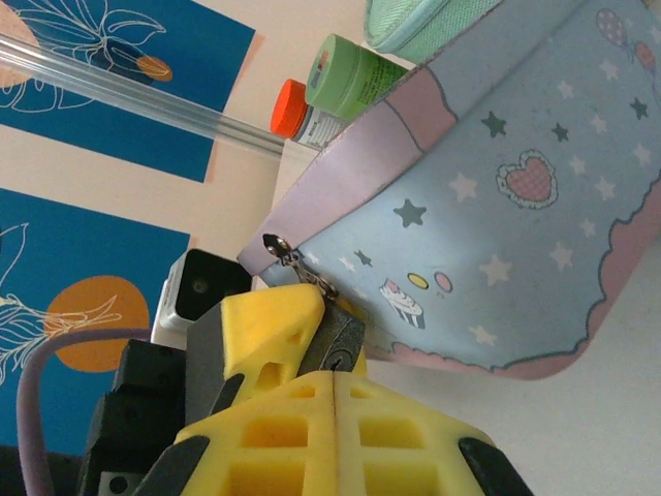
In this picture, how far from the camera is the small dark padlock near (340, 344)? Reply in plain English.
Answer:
Maybe 5.2 inches.
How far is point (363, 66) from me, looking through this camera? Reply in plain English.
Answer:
Roughly 10.5 inches.
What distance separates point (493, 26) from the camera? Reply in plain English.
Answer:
Its depth is about 3.9 inches.
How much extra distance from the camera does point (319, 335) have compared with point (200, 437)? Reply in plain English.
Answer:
Point (319, 335) sits 2.9 inches further back.
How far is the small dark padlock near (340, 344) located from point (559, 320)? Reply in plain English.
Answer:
Around 2.5 inches, point to point.
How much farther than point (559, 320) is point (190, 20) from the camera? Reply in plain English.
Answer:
Close to 19.3 inches.
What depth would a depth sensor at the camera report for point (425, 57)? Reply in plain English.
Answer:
Roughly 9.3 inches.
